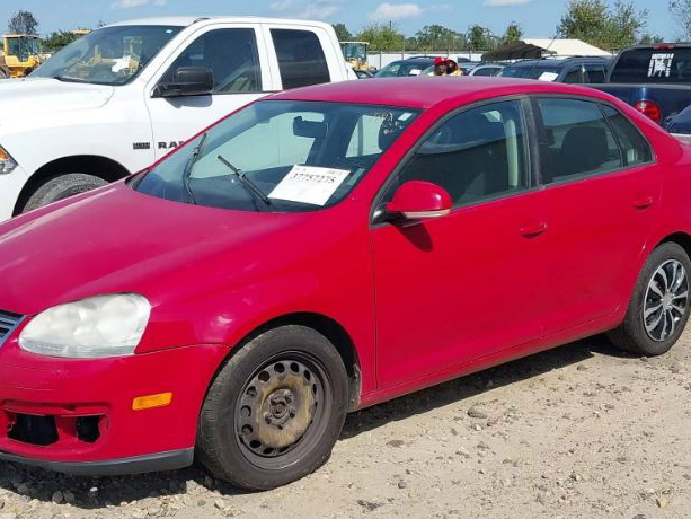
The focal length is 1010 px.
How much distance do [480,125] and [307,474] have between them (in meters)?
1.92

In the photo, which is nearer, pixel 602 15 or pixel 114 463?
pixel 114 463

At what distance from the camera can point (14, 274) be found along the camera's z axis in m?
4.22

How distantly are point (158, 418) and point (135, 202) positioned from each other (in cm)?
144

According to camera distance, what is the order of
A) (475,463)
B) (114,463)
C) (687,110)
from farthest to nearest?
(687,110), (475,463), (114,463)

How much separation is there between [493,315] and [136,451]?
1929 mm

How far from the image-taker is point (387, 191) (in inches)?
180

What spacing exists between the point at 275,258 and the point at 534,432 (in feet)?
5.54

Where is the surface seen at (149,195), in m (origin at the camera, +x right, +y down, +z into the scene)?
(-0.98, -0.32, 5.07)

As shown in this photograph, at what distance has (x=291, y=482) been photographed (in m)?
4.31

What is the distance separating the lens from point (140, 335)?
12.5 feet

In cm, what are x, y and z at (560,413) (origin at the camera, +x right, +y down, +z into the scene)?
(112, 80, 519)

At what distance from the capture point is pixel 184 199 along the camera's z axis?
4902mm

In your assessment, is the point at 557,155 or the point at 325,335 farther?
the point at 557,155

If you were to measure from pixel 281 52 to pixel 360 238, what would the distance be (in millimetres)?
4543

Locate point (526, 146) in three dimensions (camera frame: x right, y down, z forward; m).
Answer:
(0.92, -0.57, 5.17)

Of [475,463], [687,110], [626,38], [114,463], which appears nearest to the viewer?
[114,463]

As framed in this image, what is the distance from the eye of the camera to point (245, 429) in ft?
13.5

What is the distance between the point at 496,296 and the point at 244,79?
4.12m

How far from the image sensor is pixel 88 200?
17.0ft

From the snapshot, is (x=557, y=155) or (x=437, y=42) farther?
(x=437, y=42)

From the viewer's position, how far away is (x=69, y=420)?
3873 millimetres

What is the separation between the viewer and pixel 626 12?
64606 millimetres
